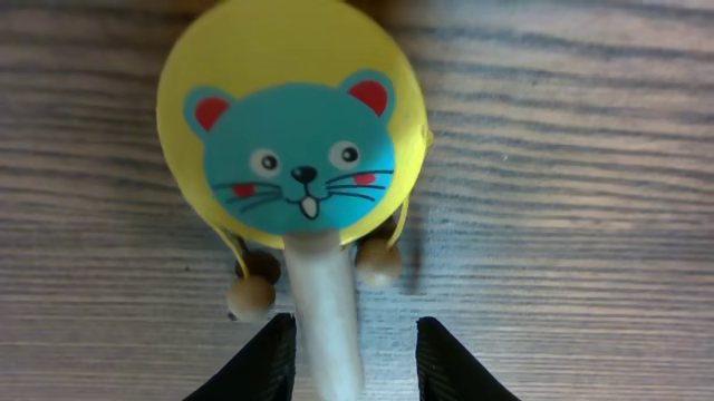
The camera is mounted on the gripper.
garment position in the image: No garment in view
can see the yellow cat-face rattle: Y
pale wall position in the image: Not in view
